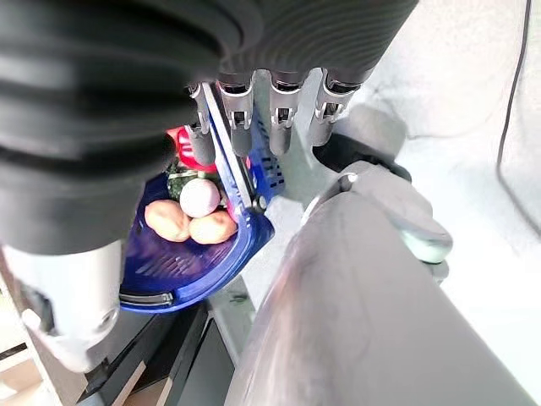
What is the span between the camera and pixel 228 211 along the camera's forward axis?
497 mm

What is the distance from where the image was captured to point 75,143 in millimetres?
46

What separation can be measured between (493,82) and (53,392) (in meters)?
0.827

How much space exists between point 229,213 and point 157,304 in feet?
0.646

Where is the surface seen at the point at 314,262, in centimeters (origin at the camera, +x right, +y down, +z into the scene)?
(2.9, 2.3, 12.9)

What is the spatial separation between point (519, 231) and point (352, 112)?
16.05 inches

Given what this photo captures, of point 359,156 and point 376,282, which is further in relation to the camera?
point 359,156

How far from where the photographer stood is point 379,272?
11.5 centimetres

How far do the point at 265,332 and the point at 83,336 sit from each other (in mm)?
65

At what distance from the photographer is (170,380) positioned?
0.479 metres

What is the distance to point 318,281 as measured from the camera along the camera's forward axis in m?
0.115

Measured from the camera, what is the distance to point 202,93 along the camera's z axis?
5.02 inches

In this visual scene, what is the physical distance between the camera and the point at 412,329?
0.293 feet

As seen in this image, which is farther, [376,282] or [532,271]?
[532,271]

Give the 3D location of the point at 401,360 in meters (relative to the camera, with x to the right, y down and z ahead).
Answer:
(0.043, 0.042, 0.079)

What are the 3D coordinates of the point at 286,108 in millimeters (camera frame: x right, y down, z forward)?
(19, -61, 157)

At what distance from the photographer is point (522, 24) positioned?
18.02 inches

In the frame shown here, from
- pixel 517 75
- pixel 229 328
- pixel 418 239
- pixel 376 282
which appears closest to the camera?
pixel 376 282

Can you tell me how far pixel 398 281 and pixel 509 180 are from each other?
0.606 metres

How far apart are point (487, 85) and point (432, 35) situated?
0.138 m

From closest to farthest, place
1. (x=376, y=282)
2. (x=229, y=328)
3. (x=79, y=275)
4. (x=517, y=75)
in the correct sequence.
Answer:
(x=79, y=275)
(x=376, y=282)
(x=517, y=75)
(x=229, y=328)

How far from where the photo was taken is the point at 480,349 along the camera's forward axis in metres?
0.086

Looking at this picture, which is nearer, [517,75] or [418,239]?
[418,239]
